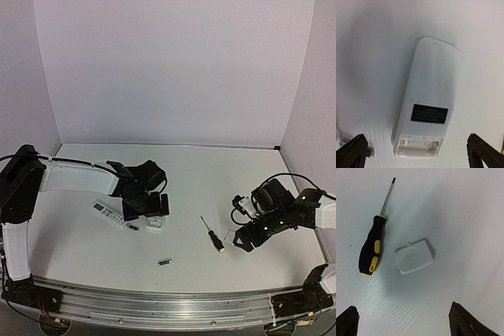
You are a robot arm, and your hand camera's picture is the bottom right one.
Input: Measure how far the small flat white cover seen at x=413, y=256 and the black-and-yellow screwdriver seen at x=373, y=248 are from each other.
Output: I get 5.7 centimeters.
Input: Looking at the picture, what's the actual width of the small flat white cover seen at x=413, y=256?
Output: About 5.0 centimeters.
Input: At what distance from the camera does the small flat white cover seen at x=413, y=256 appear?
Output: 16.8 centimeters, roughly.
